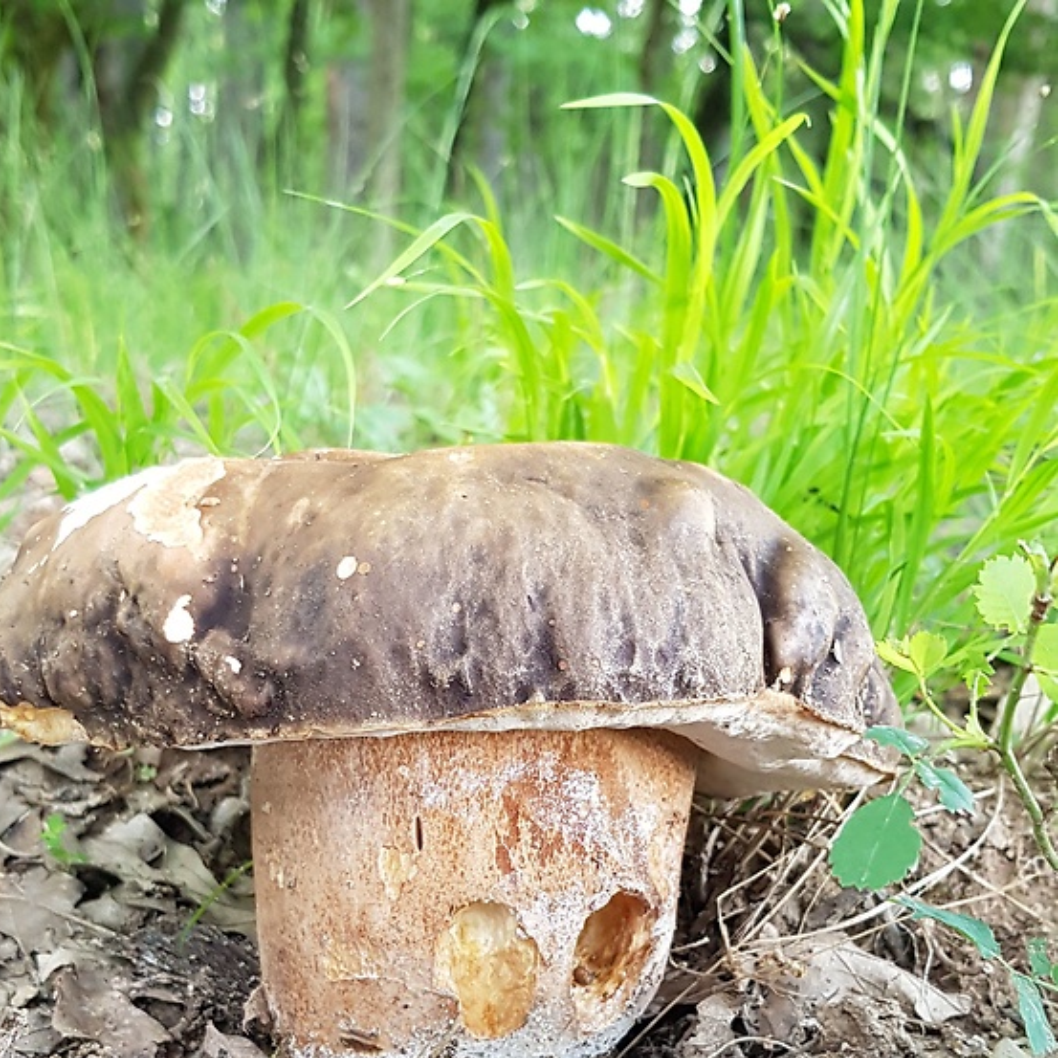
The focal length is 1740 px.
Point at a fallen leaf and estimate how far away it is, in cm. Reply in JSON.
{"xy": [106, 1014], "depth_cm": 36.9}
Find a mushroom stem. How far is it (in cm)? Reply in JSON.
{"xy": [467, 890], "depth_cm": 34.2}
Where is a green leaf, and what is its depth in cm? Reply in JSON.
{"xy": [957, 925], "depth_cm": 30.5}
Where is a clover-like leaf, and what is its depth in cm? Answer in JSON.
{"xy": [877, 844], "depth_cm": 29.9}
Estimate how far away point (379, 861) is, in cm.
34.3
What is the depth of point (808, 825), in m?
0.42
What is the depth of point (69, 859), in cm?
41.9
